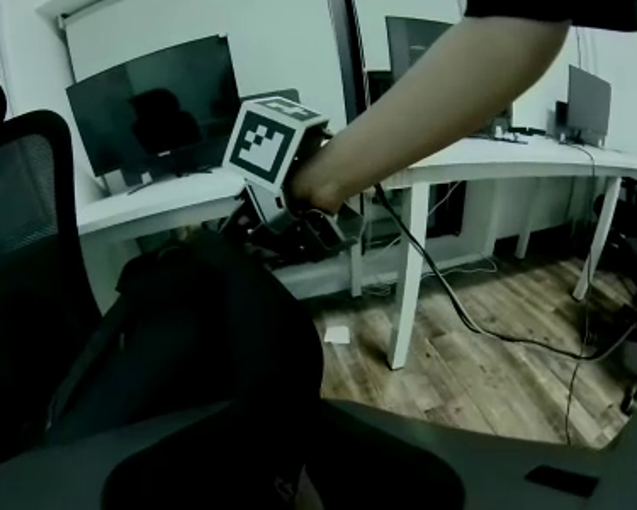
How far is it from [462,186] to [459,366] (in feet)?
4.146

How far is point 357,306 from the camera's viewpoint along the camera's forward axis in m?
1.464

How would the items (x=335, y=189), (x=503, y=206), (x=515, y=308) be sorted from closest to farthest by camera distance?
(x=335, y=189) < (x=515, y=308) < (x=503, y=206)

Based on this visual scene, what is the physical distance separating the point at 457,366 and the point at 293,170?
1.161 meters

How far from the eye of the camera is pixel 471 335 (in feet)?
3.833

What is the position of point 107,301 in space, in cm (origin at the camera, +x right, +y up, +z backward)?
(-106.3, -22.8, -103.5)

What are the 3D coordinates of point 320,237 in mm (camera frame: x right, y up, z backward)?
(2, 18, -265)

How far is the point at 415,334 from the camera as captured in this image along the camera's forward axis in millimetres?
1230

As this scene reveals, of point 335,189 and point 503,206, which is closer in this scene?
point 335,189

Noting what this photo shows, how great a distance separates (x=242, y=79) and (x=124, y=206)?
0.951 meters

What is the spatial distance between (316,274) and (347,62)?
4.067 ft

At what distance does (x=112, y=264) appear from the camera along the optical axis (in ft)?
3.745

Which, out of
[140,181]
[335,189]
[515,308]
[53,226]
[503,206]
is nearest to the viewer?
[335,189]

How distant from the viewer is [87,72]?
871mm

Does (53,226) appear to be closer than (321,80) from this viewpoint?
Yes

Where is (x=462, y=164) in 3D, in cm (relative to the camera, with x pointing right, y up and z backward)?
(37.9, 23.8, -63.0)

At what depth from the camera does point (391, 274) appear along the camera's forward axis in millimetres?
1596

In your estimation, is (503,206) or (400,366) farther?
(503,206)

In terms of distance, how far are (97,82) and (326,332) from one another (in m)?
1.509

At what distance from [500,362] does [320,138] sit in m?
1.254

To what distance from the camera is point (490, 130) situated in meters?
1.204

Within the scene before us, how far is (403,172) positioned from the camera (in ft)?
2.025

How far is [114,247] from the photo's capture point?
1177 mm
